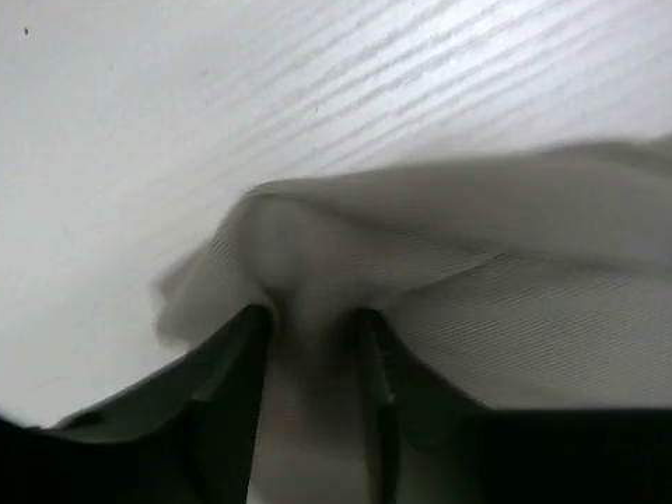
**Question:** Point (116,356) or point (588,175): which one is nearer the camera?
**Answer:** point (588,175)

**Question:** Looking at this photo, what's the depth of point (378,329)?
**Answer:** 4.9 in

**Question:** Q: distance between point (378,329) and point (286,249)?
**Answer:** 1.2 in

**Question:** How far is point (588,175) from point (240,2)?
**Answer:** 3.5 in

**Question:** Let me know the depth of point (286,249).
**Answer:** 5.3 in

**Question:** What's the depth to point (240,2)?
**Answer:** 5.0 in

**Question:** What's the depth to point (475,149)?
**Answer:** 5.0 in

